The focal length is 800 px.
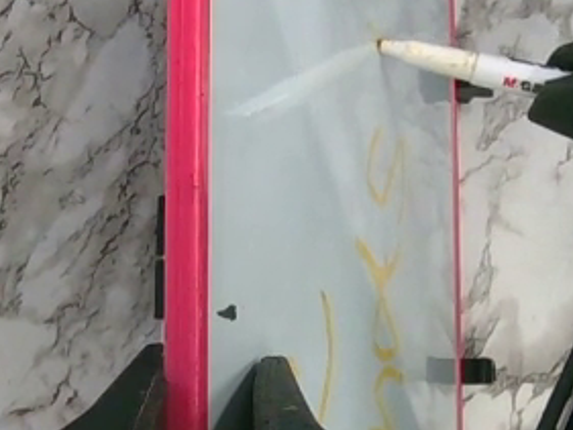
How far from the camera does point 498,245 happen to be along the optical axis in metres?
0.446

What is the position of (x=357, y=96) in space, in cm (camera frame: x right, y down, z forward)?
(1.9, -3.2, 22.6)

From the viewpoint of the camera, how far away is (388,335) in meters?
0.243

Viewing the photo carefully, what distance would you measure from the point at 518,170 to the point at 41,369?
0.285 m

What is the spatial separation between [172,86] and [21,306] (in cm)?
22.1

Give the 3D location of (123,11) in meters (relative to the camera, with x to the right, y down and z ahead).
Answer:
(-0.073, -0.090, 0.360)

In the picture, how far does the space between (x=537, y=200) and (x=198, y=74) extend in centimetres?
37.0

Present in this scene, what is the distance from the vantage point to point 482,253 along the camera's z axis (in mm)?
440

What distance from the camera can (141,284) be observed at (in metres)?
0.346

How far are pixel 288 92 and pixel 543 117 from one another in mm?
98

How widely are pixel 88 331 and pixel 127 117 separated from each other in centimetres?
9.6

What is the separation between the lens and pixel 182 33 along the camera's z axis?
129mm

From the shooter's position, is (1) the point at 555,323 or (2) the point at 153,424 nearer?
(2) the point at 153,424

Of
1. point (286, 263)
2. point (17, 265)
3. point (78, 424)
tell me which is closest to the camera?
point (78, 424)

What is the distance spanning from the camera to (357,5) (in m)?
0.235

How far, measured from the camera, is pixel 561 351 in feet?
1.501

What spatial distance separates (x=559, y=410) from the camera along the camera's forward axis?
45.4cm

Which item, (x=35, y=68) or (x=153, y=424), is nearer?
(x=153, y=424)

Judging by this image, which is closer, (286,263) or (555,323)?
(286,263)

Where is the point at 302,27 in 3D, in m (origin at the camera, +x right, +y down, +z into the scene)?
(0.003, -0.043, 0.187)

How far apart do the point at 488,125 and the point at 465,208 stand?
0.167 ft

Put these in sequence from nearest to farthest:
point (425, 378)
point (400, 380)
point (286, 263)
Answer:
point (286, 263) → point (400, 380) → point (425, 378)

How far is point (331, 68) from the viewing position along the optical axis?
205mm
